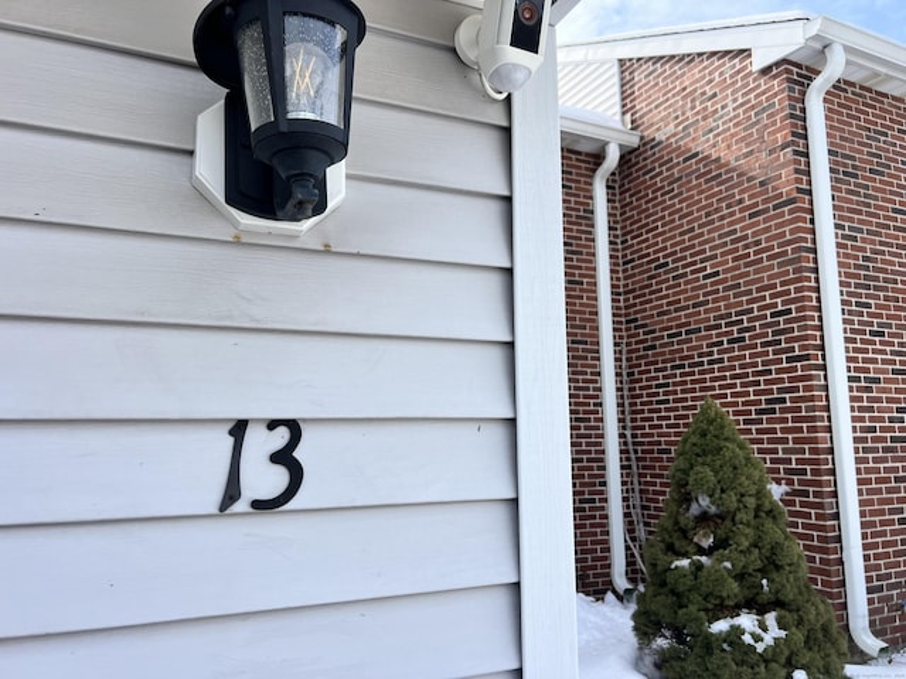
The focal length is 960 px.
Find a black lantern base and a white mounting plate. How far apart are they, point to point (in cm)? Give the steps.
Black lantern base: pixel (261, 176), depth ≈ 110.0 cm
White mounting plate: pixel (217, 181), depth ≈ 108.7 cm
Gap across the image ≈ 4.8 cm
Depth gap = 110.0 - 108.7 = 1.3 cm
Straight-line distance = √(gap across the image² + depth gap²) = √(4.8² + 1.3²) = 5.0 cm
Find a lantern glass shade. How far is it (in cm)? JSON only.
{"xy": [314, 68], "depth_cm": 102.7}
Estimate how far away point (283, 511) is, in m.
1.09
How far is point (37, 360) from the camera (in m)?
1.03
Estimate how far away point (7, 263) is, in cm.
102.8
